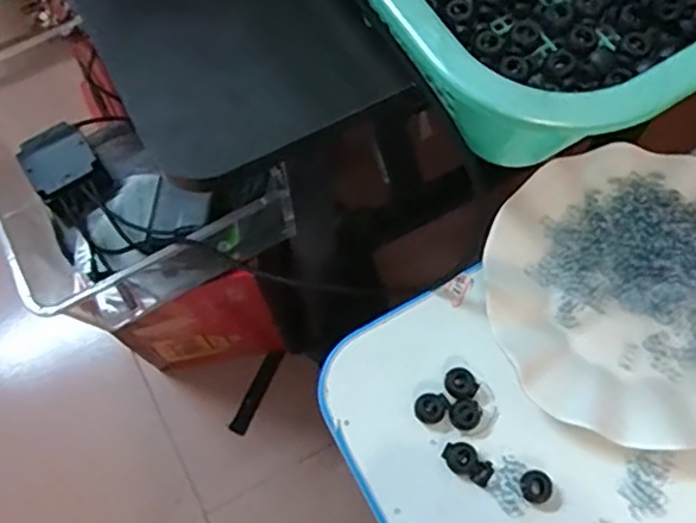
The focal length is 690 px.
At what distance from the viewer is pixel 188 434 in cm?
106.2

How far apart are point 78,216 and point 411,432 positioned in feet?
1.87

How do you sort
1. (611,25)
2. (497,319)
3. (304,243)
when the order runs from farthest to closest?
(304,243)
(497,319)
(611,25)

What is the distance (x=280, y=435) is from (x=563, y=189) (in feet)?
2.38

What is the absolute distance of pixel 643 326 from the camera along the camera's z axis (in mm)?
419

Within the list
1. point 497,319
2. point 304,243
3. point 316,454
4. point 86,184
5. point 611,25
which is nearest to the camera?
point 611,25

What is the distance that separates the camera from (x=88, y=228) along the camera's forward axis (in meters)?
0.79

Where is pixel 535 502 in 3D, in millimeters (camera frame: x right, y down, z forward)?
(105, 134, 387)

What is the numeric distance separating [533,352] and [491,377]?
1.18 inches

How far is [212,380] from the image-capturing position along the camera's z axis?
1.08m

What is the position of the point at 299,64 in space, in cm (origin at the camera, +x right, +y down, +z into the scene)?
(-2.7, -11.1, 39.1)

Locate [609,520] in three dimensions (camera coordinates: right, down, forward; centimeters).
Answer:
(14.5, 14.3, 38.5)

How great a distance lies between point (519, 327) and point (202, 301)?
498mm

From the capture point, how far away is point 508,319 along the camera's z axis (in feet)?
1.36

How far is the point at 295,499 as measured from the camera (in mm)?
1029

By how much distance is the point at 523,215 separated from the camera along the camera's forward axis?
0.44m

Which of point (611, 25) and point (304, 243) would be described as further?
point (304, 243)

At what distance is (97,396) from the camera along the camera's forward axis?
4.108 feet

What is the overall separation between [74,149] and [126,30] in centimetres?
45.5

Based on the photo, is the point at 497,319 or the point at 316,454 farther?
the point at 316,454

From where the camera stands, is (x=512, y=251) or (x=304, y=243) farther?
(x=304, y=243)

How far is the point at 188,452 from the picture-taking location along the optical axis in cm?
105.5

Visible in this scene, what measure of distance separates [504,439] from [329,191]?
0.901 feet
